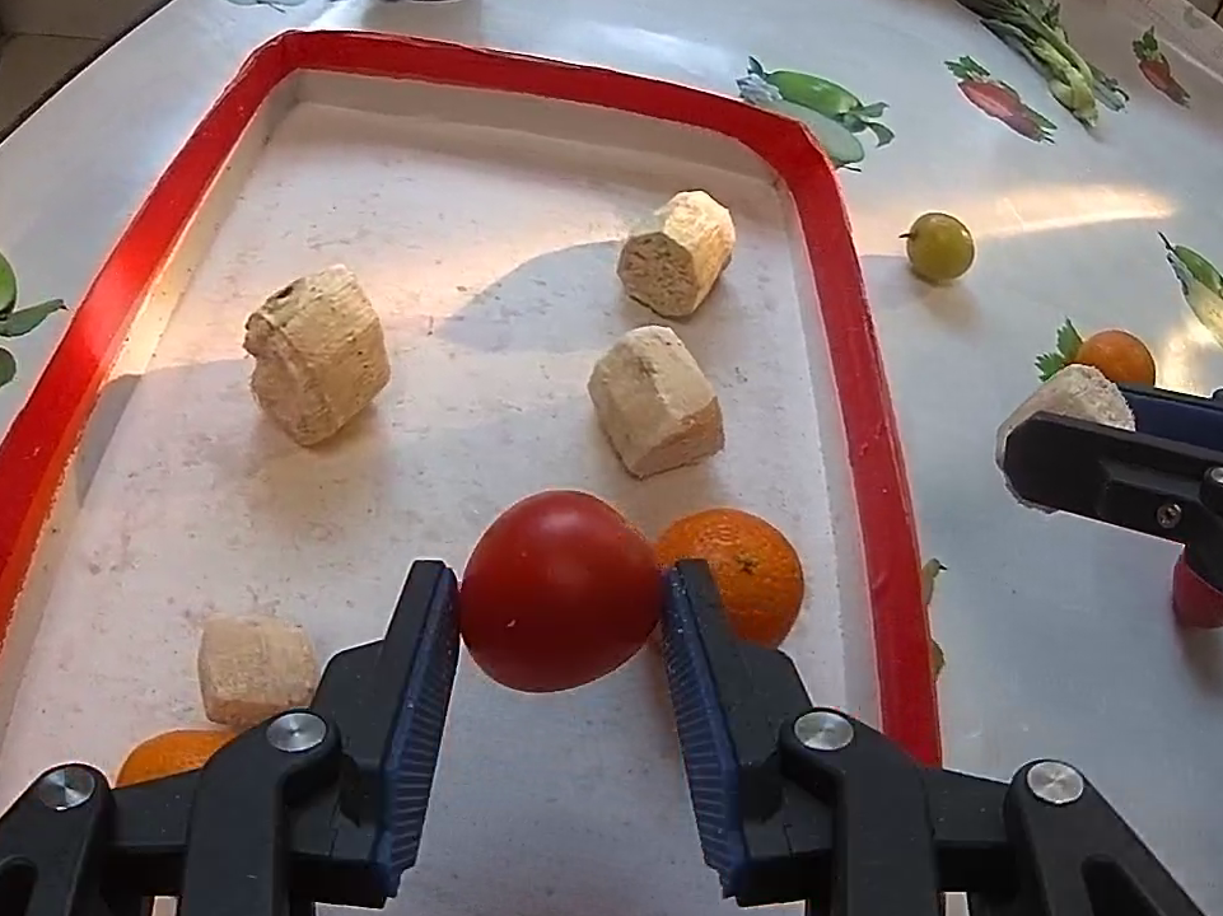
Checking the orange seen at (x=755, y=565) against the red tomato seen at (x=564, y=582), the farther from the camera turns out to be the orange.
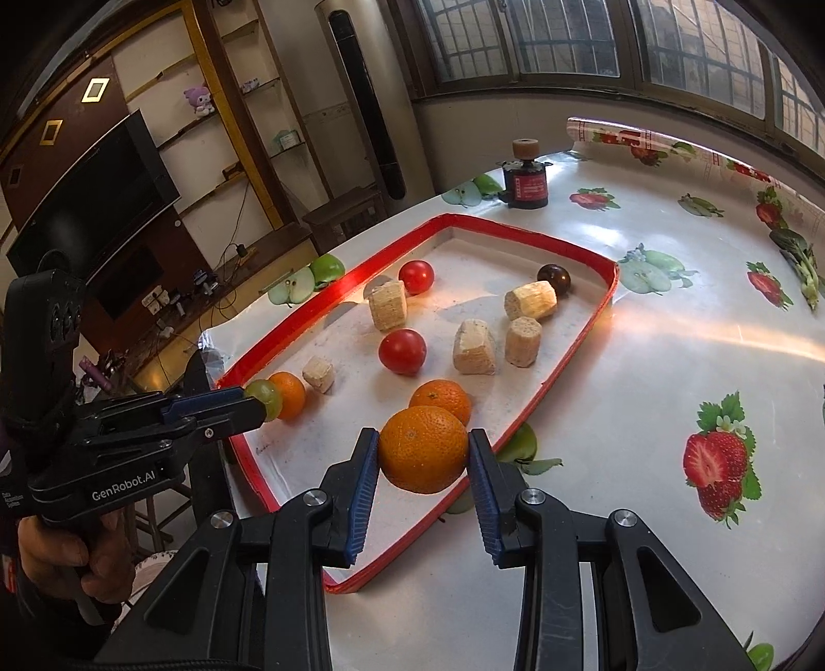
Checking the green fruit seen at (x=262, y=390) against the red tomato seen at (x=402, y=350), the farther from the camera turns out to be the red tomato.
